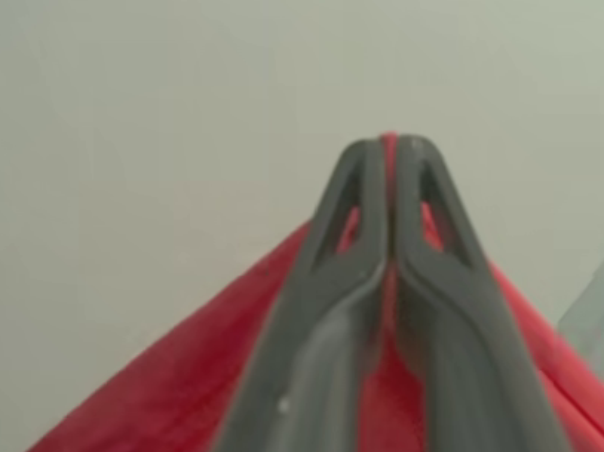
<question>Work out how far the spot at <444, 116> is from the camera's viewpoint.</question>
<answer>about 49.1 centimeters</answer>
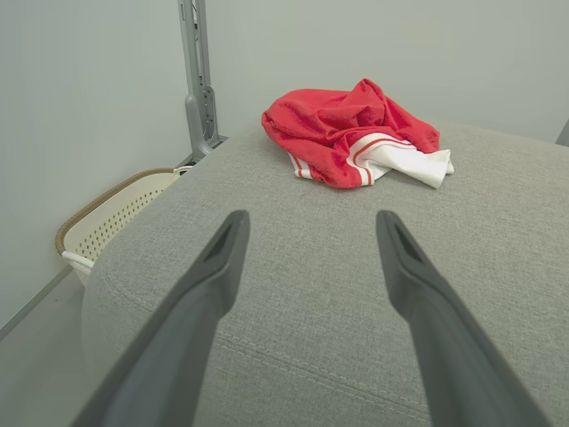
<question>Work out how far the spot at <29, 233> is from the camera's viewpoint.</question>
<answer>about 50.2 centimeters</answer>
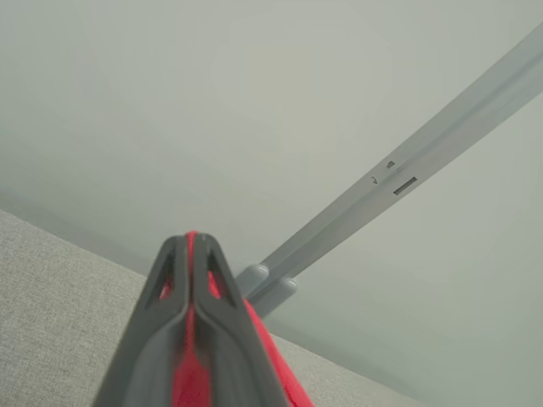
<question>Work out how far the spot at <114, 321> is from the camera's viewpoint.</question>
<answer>about 30.4 centimeters</answer>
